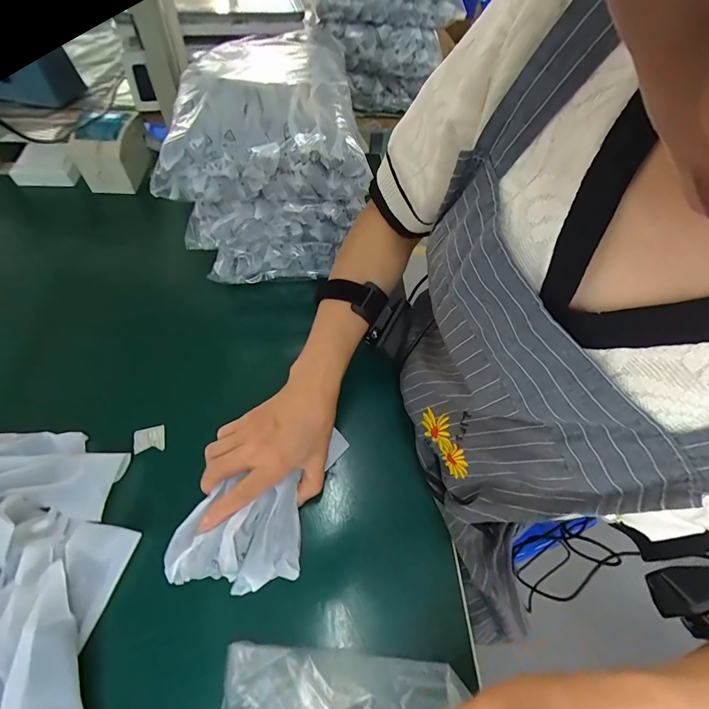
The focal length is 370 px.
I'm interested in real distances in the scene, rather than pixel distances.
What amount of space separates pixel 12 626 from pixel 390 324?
37.8 centimetres

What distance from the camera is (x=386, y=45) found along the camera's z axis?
57.4 cm

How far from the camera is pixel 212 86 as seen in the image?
1.226ft

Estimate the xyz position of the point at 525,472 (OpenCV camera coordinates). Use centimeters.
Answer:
(11.5, 7.9, 24.5)

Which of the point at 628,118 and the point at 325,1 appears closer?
the point at 628,118

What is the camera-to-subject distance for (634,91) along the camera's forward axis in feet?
0.523

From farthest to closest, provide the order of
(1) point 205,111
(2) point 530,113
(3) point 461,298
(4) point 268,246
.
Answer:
1. (4) point 268,246
2. (1) point 205,111
3. (3) point 461,298
4. (2) point 530,113

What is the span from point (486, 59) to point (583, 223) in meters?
0.114

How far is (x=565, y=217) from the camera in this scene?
18.6 cm

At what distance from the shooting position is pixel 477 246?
22.0 centimetres

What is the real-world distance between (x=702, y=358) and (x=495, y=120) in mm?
160

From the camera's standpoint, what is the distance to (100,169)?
0.576 meters

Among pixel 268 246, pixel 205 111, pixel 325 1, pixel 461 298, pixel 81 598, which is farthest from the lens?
pixel 325 1

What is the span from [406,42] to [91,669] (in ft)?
2.767

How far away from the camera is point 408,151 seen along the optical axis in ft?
0.960

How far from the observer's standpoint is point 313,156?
0.373 m

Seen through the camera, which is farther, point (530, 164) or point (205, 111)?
point (205, 111)

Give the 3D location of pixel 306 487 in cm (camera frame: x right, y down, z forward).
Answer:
(-4.4, 12.3, 33.8)

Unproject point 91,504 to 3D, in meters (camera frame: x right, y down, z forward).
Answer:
(-0.234, 0.134, 0.325)

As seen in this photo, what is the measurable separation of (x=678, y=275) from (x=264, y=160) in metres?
0.348

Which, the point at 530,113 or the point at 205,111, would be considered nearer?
the point at 530,113

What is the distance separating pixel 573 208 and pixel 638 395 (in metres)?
0.100

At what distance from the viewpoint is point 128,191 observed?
617 mm
